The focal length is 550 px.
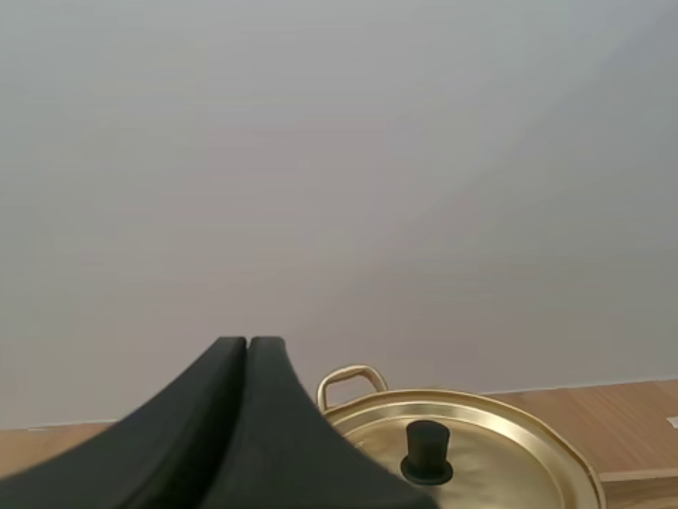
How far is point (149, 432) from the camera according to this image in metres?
0.074

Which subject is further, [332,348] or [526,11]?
[332,348]

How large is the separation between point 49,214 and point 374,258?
28.2 cm

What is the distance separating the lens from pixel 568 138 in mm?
461

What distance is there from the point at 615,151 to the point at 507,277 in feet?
0.458

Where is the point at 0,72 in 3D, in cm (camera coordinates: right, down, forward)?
(-27.0, -14.5, 41.0)

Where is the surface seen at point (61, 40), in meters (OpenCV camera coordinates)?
(-0.218, -0.168, 0.406)

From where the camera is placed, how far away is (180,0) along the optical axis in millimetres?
405

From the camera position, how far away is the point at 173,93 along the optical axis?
1.401 feet

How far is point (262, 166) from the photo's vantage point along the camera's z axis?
45.1cm

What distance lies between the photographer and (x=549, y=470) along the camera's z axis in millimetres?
311

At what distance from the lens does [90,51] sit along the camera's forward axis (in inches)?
16.15

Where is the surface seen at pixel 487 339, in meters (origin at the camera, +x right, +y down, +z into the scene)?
(0.135, 0.077, 0.511)

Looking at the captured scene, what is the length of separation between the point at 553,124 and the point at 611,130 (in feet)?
0.163

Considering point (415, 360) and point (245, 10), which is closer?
point (245, 10)

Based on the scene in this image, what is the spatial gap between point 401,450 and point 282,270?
0.660ft

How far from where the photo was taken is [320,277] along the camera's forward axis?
1.588 ft

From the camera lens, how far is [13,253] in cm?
45.9

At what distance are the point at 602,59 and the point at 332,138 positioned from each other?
0.227 metres

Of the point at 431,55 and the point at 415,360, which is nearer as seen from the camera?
the point at 431,55

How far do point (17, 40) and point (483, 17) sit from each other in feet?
1.206
